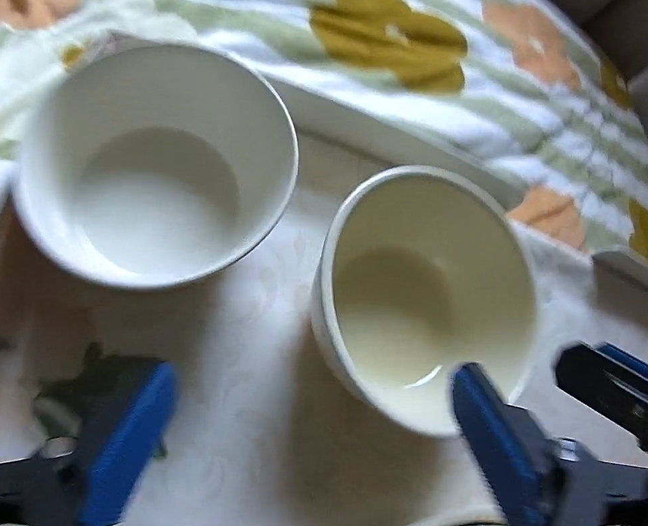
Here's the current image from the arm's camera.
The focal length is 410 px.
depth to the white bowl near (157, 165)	19 centimeters
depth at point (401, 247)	20 centimeters
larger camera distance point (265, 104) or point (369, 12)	point (369, 12)
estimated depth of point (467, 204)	19 centimeters
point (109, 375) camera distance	16 centimeters
